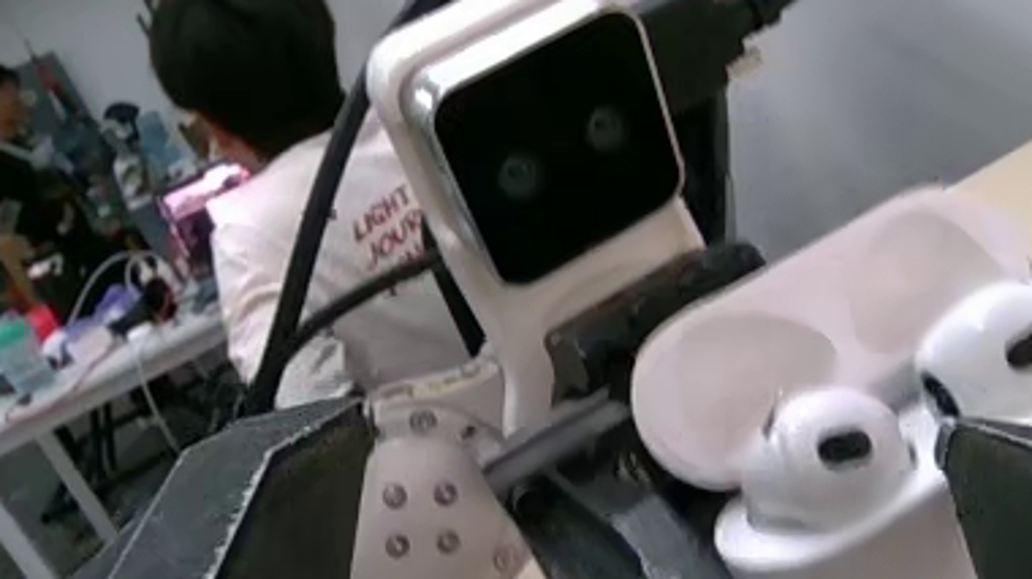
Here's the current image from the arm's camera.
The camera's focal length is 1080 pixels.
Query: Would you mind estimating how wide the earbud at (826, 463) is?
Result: 1.8 centimetres
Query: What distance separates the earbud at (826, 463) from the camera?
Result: Approximately 11.3 centimetres.
